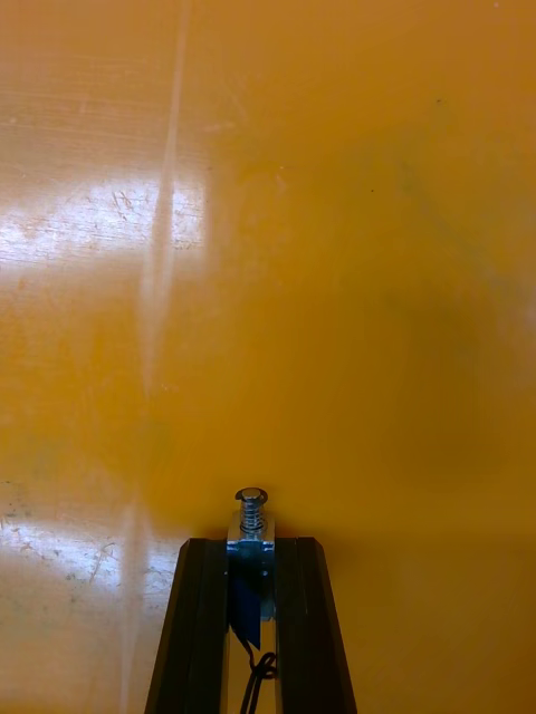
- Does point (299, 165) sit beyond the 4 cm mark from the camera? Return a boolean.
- true
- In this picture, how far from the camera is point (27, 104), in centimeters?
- 8.8 cm
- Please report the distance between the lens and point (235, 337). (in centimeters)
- 9.6 cm
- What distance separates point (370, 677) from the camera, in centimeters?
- 11.1 cm
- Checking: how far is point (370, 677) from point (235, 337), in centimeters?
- 9.4 cm
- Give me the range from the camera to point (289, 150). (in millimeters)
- 89 mm
